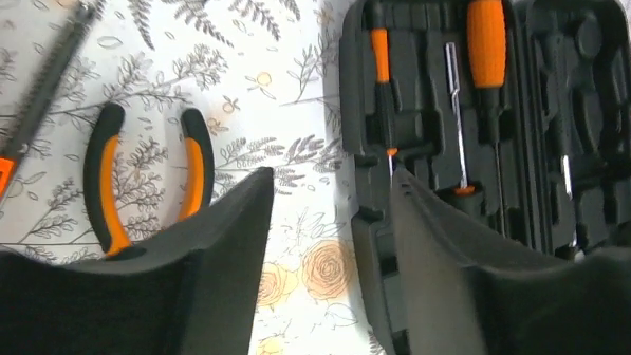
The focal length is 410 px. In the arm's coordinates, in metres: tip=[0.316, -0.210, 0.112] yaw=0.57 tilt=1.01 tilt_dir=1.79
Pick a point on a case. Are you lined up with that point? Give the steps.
Case: at (569, 70)
Going straight down, the gripper lands at: (247, 163)
Gap right in the image ≈ 0.271 m
Gap up in the image ≈ 0.076 m
Image right, in the arm's axes = (cos(yaw), sin(yaw)) = (cos(0.57), sin(0.57)) = (0.842, 0.540)
Image up, in the arm's axes = (-sin(yaw), cos(yaw)) = (-0.540, 0.842)
Move = gap right * image right + gap up * image up = 0.271 * (0.842, 0.540) + 0.076 * (-0.540, 0.842) = (0.187, 0.210) m
Target = tip + move = (0.316, -0.210) + (0.187, 0.210) = (0.503, 0.000) m
Distance to move = sqrt(0.187^2 + 0.210^2) = 0.281 m
Lined up (within 0.02 m)? 0.281 >= 0.02, so no
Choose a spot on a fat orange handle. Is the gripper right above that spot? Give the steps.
Fat orange handle: at (487, 40)
Going straight down, the gripper lands at: (247, 163)
Gap right in the image ≈ 0.158 m
Gap up in the image ≈ 0.085 m
Image right, in the arm's axes = (cos(yaw), sin(yaw)) = (cos(0.57), sin(0.57)) = (0.842, 0.540)
Image up, in the arm's axes = (-sin(yaw), cos(yaw)) = (-0.540, 0.842)
Move = gap right * image right + gap up * image up = 0.158 * (0.842, 0.540) + 0.085 * (-0.540, 0.842) = (0.087, 0.157) m
Target = tip + move = (0.316, -0.210) + (0.087, 0.157) = (0.403, -0.053) m
Distance to move = sqrt(0.087^2 + 0.157^2) = 0.179 m
Lined up (within 0.02 m)? 0.179 >= 0.02, so no
